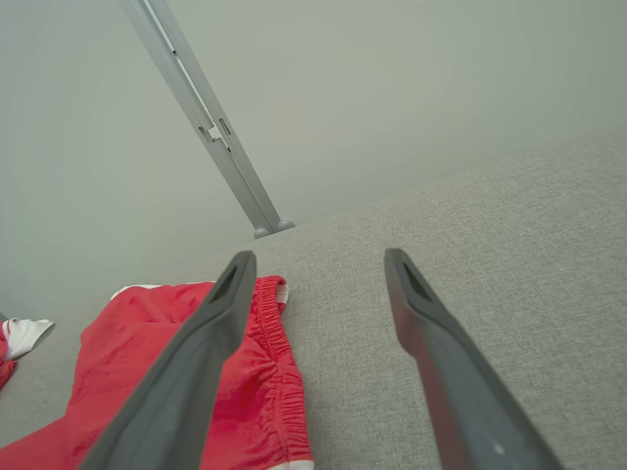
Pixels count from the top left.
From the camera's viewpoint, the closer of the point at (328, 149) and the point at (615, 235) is the point at (615, 235).
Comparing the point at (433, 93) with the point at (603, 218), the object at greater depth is the point at (433, 93).
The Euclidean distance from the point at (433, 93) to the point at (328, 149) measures 22cm.
